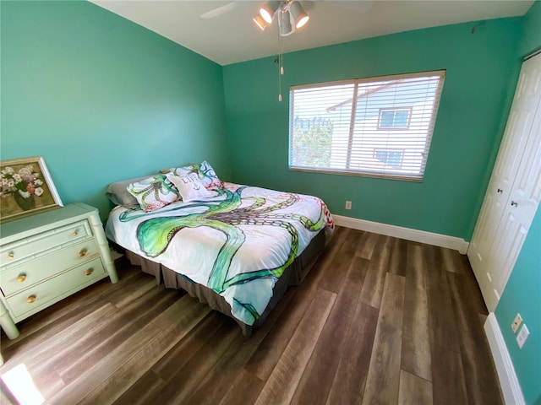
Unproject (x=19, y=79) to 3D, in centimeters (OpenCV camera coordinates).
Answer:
(-192, -94, 164)

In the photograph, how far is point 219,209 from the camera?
216cm

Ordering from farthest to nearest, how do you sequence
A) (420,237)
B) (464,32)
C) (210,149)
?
(210,149)
(420,237)
(464,32)

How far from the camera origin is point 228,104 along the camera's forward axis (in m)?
3.50

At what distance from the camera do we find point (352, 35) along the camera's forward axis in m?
2.33

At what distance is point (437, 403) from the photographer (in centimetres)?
113

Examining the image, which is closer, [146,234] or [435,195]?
[146,234]

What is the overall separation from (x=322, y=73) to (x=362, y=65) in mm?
464

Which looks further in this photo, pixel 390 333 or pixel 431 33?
pixel 431 33

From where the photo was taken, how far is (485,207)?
7.07ft

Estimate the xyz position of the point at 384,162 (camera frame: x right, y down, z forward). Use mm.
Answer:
(1418, -501, 2676)

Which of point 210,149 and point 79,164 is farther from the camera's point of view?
point 210,149

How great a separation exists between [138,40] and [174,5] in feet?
2.21

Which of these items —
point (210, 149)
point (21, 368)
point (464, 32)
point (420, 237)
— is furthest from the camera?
point (210, 149)

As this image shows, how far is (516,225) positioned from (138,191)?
313 centimetres

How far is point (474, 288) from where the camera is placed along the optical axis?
1912mm

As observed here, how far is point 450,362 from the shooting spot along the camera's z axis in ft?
4.36

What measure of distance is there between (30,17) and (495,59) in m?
3.91

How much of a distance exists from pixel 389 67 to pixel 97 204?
3.44 metres

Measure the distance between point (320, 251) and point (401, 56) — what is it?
2.28 m

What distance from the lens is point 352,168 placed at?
2895 millimetres

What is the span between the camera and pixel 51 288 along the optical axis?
1.69 m

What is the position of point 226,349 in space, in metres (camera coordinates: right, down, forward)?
(-0.29, 0.98, 1.42)
